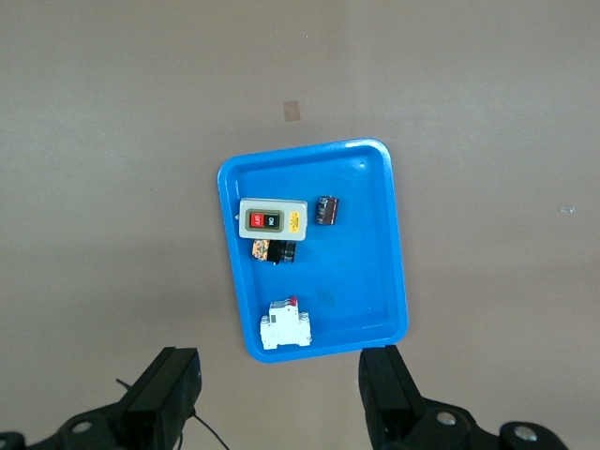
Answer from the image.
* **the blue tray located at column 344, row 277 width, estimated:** 25.9cm
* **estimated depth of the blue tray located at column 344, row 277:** 59.4cm
